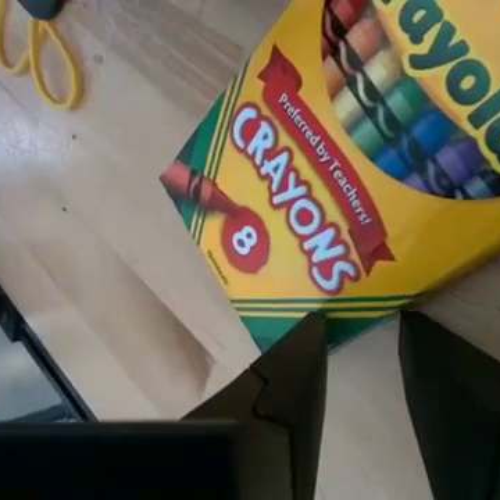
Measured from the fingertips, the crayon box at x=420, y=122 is 51 millimetres away.
